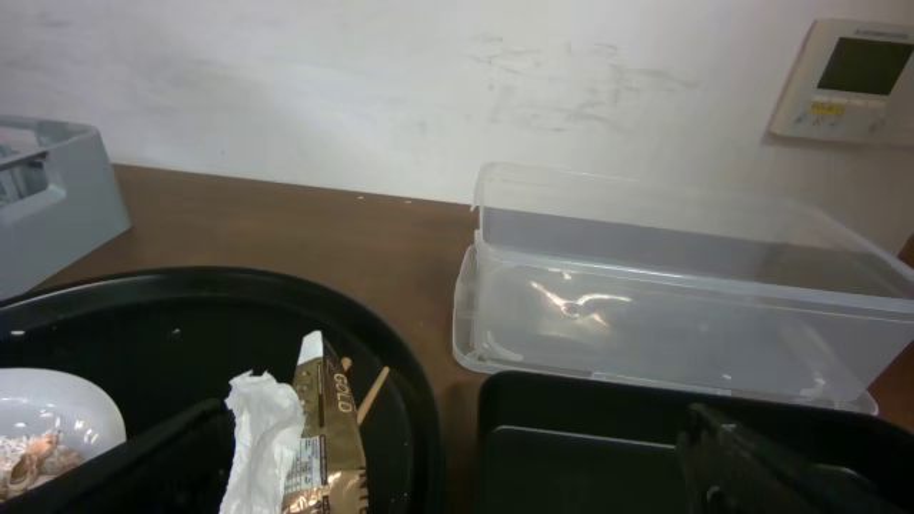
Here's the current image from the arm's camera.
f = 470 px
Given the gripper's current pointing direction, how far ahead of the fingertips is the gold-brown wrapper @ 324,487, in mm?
77 mm.
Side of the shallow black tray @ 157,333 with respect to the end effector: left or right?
Left.
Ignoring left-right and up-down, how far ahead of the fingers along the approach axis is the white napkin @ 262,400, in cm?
9.9 cm.
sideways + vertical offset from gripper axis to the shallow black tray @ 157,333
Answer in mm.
Left: 227 mm, then down: 129 mm.
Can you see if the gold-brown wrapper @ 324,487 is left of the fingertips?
Yes.
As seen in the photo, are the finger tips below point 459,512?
No.
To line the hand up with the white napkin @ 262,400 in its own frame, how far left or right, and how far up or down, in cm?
Left: 9.1 cm, then down: 8.3 cm.
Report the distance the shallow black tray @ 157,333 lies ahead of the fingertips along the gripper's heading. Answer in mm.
222 mm.
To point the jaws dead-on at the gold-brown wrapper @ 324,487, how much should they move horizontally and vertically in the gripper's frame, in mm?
Left: 59 mm, then down: 115 mm.
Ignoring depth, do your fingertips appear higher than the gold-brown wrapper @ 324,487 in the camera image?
Yes.
